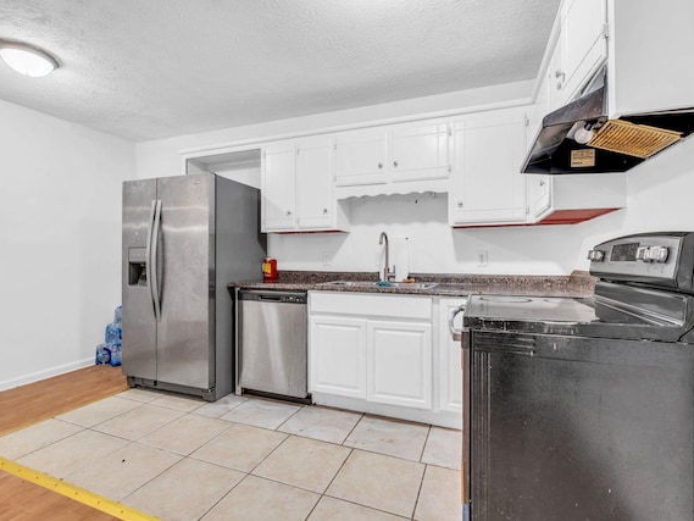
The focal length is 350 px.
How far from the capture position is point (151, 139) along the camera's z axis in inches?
162

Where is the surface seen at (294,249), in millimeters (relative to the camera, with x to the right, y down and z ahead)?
(-520, -109, 3434)

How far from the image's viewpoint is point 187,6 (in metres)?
1.93

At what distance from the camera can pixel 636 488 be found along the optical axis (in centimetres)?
89

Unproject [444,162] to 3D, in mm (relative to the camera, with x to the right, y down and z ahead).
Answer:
(735, -736, 2621)

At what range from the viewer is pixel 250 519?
1.55 meters

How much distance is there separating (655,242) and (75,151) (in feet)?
15.1

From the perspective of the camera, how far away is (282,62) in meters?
2.50

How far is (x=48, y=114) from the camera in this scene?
3.34 metres

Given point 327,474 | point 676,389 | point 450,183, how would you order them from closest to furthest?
point 676,389 < point 327,474 < point 450,183

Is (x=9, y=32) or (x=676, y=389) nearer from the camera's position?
(x=676, y=389)

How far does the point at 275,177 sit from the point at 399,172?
3.76 feet

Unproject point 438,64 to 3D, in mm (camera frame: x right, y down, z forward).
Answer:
(659, -1417, 2507)

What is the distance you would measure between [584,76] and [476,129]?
1.28m

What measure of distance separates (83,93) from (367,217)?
2.63 m

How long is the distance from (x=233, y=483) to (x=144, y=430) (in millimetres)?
948

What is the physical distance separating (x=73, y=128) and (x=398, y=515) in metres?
4.40

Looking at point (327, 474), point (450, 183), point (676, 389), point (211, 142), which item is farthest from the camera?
point (211, 142)

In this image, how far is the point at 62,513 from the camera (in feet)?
5.19

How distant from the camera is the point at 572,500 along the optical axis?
0.93m

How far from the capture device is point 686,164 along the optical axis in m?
1.08

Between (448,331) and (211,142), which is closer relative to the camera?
(448,331)

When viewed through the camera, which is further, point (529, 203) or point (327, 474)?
point (529, 203)
